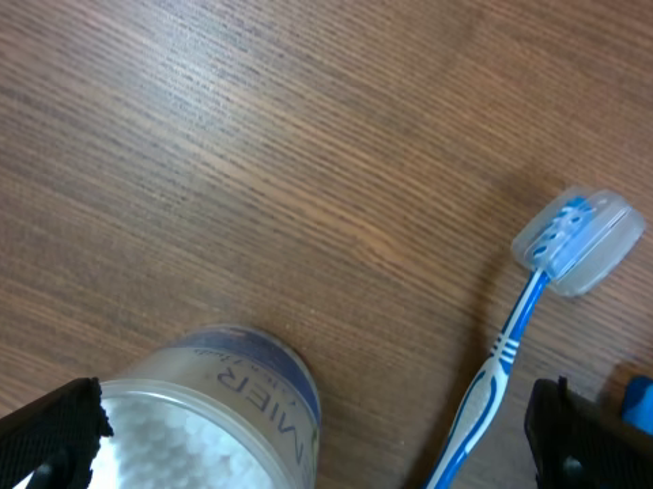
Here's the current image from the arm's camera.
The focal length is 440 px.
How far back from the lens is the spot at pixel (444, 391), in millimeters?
184 mm
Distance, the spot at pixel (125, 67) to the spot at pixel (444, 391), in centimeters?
18.2 cm
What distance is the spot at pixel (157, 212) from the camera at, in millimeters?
175 mm
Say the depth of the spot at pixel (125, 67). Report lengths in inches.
6.6 in
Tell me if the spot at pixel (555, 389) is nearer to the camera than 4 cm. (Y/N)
N
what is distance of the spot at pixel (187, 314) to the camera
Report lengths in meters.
0.181 m
